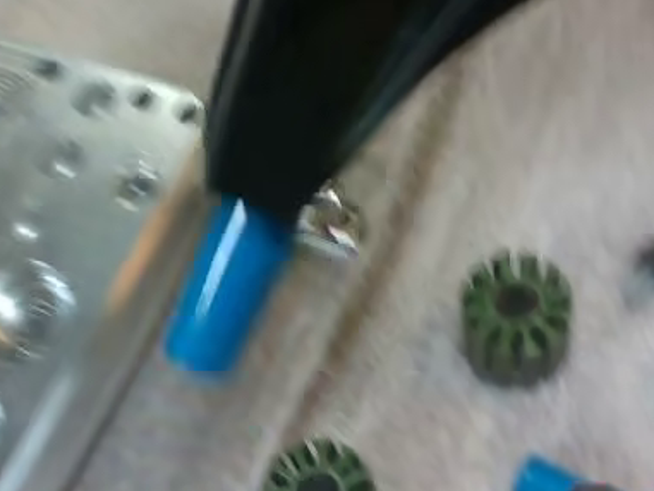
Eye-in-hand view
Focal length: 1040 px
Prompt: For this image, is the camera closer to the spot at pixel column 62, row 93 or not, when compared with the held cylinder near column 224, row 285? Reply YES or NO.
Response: NO

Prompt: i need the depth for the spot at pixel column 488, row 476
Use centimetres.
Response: ~38.1cm

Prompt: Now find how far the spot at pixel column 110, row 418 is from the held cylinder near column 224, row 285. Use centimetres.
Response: ~22.9cm

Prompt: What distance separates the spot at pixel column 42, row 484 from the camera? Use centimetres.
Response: ~36.4cm

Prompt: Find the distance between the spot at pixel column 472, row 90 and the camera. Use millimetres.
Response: ~453mm

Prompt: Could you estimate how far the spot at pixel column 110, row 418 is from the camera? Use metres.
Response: ~0.408m

